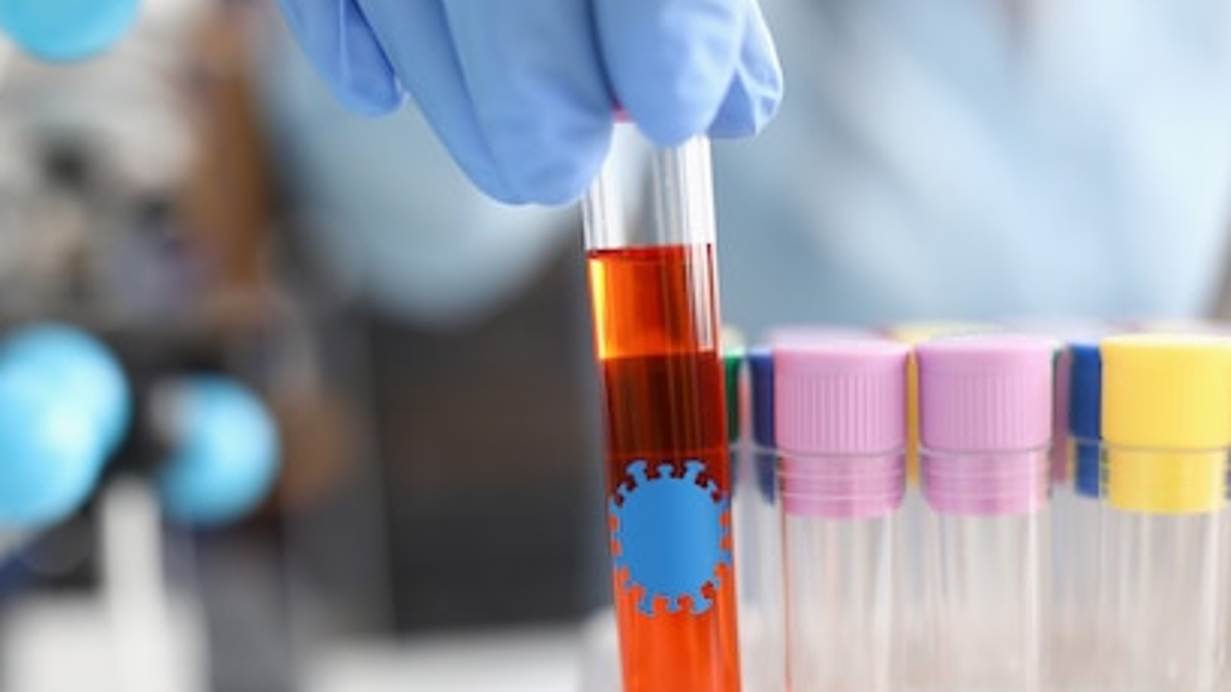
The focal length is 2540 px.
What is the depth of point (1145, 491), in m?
0.303
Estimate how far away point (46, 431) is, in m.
0.366
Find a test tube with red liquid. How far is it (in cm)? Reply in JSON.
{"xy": [666, 464], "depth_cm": 30.0}
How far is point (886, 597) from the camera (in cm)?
32.1
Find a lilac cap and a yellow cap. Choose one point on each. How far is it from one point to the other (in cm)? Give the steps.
Lilac cap: at (841, 425), depth ≈ 30.4 cm
Yellow cap: at (1169, 419), depth ≈ 29.9 cm
Offset across the image ≈ 3.8 cm
Depth offset = 30.4 - 29.9 = 0.5 cm
Distance = √(offset across the image² + depth offset²) = √(3.8² + 0.5²) = 3.8 cm
